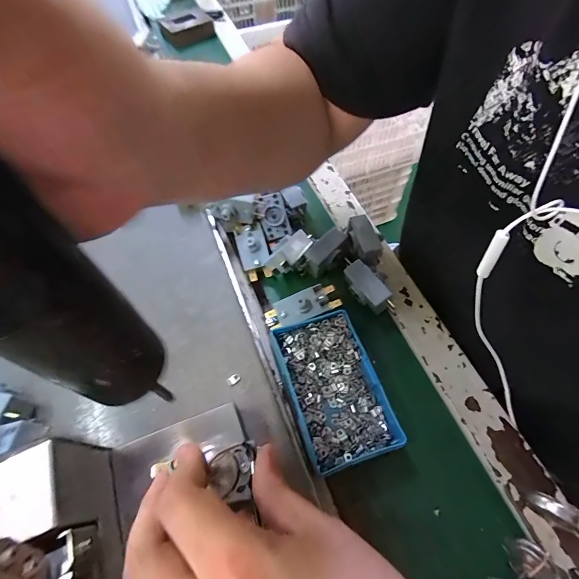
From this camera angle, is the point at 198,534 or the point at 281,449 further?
the point at 281,449

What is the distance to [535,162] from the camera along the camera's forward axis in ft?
0.644

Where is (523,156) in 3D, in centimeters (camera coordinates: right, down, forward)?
(13.7, -7.8, 19.8)

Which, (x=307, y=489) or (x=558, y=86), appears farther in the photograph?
(x=307, y=489)

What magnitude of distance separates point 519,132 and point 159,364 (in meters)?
0.225

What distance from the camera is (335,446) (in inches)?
9.96

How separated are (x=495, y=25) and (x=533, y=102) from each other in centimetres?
4.6

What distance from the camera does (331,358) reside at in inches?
11.40

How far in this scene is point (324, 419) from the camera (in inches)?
10.54

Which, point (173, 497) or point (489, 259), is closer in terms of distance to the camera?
point (173, 497)

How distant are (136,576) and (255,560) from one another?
2.07 inches

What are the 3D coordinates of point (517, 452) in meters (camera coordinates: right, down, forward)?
(0.170, 0.122, 0.253)

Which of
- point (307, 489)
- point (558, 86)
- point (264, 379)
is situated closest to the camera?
point (558, 86)

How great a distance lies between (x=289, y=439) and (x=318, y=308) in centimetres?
10.9

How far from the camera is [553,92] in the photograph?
6.81 inches

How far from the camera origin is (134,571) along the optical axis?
131mm

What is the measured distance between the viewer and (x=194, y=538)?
122mm

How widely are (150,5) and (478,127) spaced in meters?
0.705

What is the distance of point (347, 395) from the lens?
27.8 centimetres

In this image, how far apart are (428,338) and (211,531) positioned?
240 mm

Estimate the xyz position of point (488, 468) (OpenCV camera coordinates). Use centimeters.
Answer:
(14.8, 13.3, 25.3)

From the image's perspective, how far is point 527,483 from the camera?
0.243 meters

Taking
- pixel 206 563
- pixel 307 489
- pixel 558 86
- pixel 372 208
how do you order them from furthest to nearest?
pixel 372 208 > pixel 307 489 > pixel 558 86 > pixel 206 563
